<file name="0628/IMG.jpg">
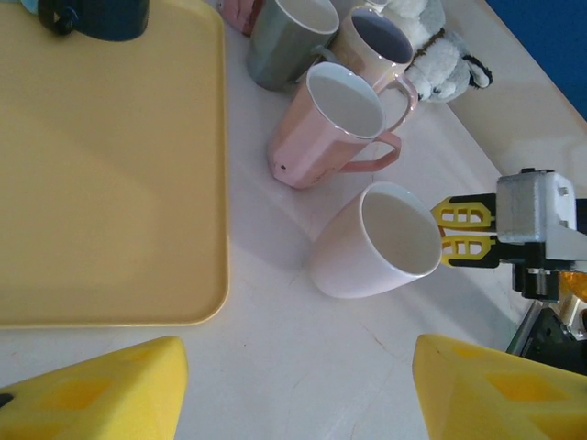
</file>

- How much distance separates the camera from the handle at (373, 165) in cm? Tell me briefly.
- The depth at the handle at (373, 165) is 37.5 cm.
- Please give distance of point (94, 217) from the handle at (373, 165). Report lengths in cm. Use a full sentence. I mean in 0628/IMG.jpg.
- The segment joining point (94, 217) and the handle at (373, 165) has a length of 26.3 cm.
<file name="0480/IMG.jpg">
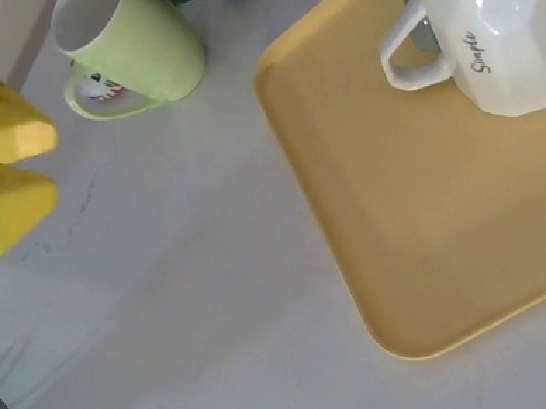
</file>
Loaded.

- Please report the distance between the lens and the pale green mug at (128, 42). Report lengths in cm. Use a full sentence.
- In this image, the depth of the pale green mug at (128, 42) is roughly 42.0 cm.
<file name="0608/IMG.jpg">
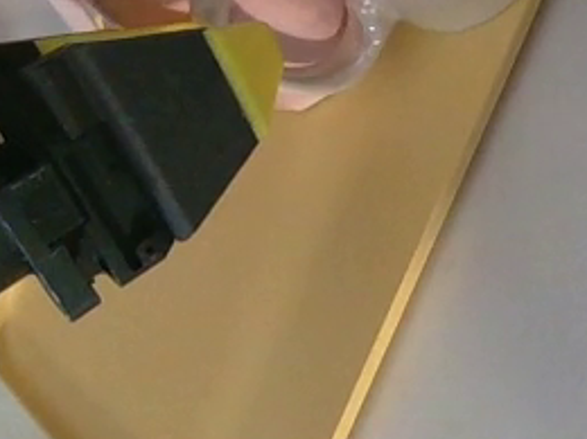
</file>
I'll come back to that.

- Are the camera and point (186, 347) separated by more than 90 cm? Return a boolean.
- False
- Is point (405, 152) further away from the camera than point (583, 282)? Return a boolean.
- True
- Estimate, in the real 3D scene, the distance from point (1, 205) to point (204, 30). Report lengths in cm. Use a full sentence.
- The actual distance between point (1, 205) and point (204, 30) is close to 7.2 cm.
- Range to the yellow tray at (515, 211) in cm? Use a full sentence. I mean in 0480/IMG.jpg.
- The camera sees the yellow tray at (515, 211) at a depth of 30.8 cm.
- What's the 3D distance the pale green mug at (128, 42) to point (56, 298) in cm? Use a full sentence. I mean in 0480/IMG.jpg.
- From the pale green mug at (128, 42) to point (56, 298) it is 24.3 cm.
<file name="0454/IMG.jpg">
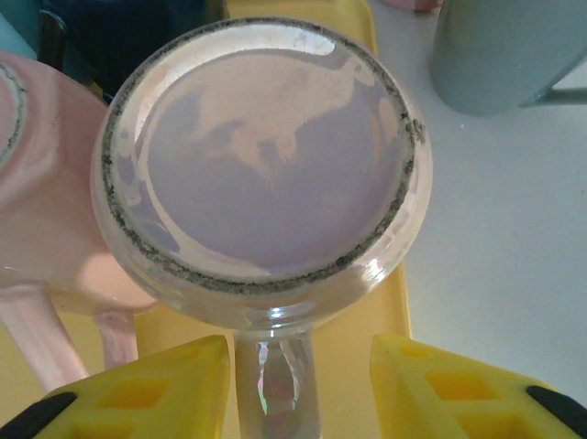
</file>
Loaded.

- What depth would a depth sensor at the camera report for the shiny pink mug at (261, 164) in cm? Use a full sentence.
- The picture puts the shiny pink mug at (261, 164) at a depth of 8.6 cm.
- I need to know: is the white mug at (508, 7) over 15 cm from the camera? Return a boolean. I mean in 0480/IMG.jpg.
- True
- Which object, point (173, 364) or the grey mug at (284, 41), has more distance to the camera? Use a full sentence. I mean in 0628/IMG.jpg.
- Comparing how far point (173, 364) and the grey mug at (284, 41) are from the camera, the farther is the grey mug at (284, 41).
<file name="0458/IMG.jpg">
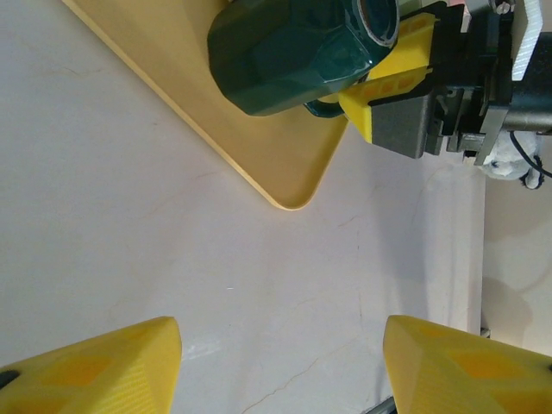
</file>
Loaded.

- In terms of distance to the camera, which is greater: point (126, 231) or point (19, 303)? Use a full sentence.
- In this photo, of point (126, 231) and point (19, 303), the more distant one is point (126, 231).
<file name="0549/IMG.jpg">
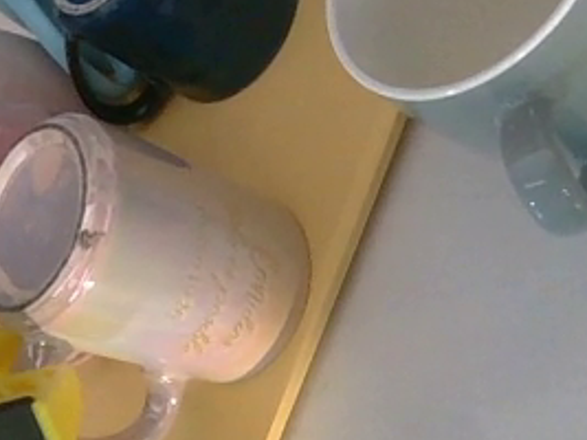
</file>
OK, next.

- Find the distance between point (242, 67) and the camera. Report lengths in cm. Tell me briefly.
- The distance between the lens and point (242, 67) is 42.1 cm.
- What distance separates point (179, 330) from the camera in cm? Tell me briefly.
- Point (179, 330) has a depth from the camera of 32.8 cm.
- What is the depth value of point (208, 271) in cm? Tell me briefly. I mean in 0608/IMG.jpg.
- The depth at point (208, 271) is 41.7 cm.
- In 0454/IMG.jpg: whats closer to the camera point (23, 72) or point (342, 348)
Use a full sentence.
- Between point (23, 72) and point (342, 348), the one closer to the camera is point (23, 72).
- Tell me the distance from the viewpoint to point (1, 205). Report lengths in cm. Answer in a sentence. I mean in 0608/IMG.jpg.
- The distance from the camera to point (1, 205) comes out to 21.7 cm.
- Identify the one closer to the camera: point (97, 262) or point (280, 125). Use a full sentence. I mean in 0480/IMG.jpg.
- Measured from the camera, the closer of point (97, 262) and point (280, 125) is point (280, 125).
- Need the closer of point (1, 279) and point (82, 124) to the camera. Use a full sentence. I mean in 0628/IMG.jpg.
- Of point (1, 279) and point (82, 124), nearest the camera position is point (1, 279).
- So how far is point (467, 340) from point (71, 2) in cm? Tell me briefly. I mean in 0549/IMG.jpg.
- The 3D distance between point (467, 340) and point (71, 2) comes to 22.8 cm.
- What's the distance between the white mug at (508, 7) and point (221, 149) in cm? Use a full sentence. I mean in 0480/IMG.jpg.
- A straight line from the white mug at (508, 7) to point (221, 149) would be 25.4 cm long.
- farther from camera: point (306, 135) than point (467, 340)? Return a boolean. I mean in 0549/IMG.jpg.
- True
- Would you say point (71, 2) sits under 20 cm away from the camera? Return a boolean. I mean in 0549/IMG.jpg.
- False
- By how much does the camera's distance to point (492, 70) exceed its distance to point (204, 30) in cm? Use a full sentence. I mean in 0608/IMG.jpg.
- The front-to-back separation from point (204, 30) back to point (492, 70) is 7.8 cm.
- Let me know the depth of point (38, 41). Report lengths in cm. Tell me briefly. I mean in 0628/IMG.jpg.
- Point (38, 41) is at a depth of 32.3 cm.
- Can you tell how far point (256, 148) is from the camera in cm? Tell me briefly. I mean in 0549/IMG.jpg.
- Along the camera's viewing axis, point (256, 148) is 41.5 cm out.
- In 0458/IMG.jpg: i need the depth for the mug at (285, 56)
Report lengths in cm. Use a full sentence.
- From the lens, the mug at (285, 56) is about 20.0 cm away.
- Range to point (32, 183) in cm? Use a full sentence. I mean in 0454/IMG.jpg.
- Judging by eye, point (32, 183) is 9.1 cm from the camera.
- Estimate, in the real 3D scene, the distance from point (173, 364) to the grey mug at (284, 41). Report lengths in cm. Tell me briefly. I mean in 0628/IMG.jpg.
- Straight-line distance, point (173, 364) to the grey mug at (284, 41): 36.1 cm.
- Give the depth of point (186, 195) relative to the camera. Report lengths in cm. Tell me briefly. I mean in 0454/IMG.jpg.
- The range from the camera to point (186, 195) is 8.2 cm.
